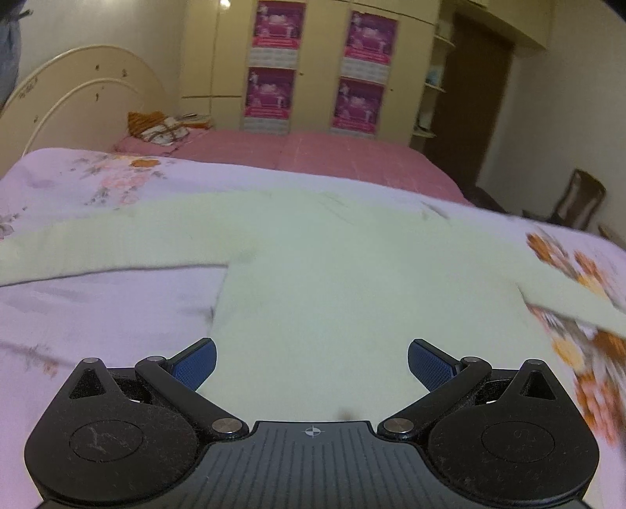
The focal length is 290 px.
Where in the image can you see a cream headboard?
(78, 90)

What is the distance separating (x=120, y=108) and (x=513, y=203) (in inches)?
138.98

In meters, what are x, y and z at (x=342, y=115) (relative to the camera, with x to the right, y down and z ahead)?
(0.261, -1.340, 2.243)

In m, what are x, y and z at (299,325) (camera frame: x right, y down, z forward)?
(-0.010, 0.043, 0.246)

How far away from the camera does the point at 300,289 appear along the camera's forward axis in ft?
0.91

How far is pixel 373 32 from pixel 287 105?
3.217 feet

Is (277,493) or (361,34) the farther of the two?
(361,34)

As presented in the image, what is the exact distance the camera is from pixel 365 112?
87.83 inches

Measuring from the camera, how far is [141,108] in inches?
55.91

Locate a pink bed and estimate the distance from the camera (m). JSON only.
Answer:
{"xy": [313, 157], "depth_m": 1.420}

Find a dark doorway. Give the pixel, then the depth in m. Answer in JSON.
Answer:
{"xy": [473, 110], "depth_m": 2.502}

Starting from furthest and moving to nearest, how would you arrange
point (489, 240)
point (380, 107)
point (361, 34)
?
point (380, 107), point (361, 34), point (489, 240)

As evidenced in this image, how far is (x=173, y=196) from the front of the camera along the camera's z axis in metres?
0.37

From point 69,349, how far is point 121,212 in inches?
8.32

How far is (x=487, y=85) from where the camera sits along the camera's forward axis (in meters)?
2.29

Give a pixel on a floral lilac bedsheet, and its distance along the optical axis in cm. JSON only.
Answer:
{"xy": [98, 305], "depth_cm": 22.3}

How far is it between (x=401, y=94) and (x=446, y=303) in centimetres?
248.5

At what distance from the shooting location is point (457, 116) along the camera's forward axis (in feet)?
8.43

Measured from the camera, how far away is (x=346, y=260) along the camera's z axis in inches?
12.68

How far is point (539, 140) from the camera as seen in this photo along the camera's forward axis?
2050mm

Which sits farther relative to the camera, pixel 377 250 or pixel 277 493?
pixel 377 250
